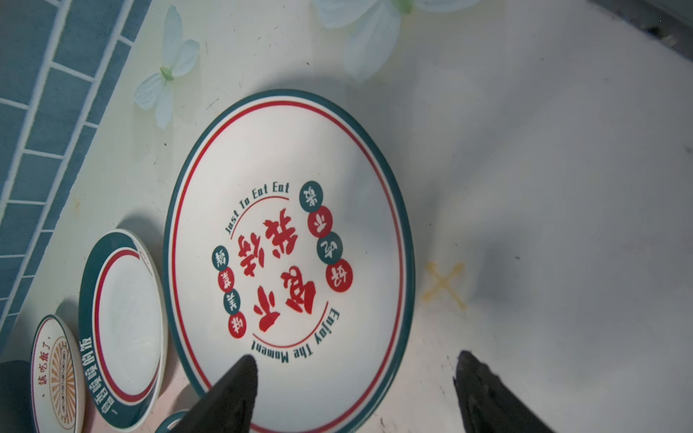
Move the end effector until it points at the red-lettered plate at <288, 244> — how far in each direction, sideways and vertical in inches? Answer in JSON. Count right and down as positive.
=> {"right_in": -1.6, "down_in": -0.1}
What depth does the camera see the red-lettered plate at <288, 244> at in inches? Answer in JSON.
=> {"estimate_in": 6.6}
